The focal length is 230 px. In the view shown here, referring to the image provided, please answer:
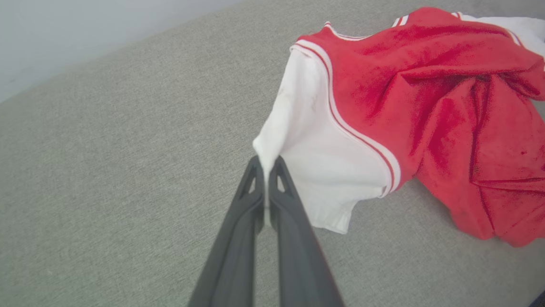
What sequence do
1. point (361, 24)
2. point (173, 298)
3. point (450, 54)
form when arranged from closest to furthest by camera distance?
point (173, 298) → point (450, 54) → point (361, 24)

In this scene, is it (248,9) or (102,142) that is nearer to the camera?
(102,142)

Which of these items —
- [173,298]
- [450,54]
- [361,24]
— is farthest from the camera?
[361,24]

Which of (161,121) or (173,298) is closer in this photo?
(173,298)

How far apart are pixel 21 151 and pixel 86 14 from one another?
309 millimetres

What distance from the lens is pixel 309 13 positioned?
1.080 ft

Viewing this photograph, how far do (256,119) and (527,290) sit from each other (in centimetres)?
30.4

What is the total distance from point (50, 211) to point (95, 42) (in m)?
0.401

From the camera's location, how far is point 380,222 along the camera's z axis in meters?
0.212

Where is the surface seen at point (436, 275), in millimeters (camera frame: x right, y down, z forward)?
(144, 108, 199)

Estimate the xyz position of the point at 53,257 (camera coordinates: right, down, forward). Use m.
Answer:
(-0.203, 0.097, 0.211)

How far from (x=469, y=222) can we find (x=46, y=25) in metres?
0.693

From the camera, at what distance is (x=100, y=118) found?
272mm

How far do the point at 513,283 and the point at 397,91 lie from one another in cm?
20.6

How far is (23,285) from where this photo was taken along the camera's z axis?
0.204 metres

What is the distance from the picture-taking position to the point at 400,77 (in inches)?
8.99

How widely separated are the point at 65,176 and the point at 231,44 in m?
0.245

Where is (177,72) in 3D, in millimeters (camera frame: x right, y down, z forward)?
(-122, -103, 295)

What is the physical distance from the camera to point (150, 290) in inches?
7.74

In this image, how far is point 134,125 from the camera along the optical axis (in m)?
0.263

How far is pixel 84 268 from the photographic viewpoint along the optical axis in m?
0.206

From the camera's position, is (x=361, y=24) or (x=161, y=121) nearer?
(x=161, y=121)

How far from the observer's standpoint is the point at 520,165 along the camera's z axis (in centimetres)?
20.8
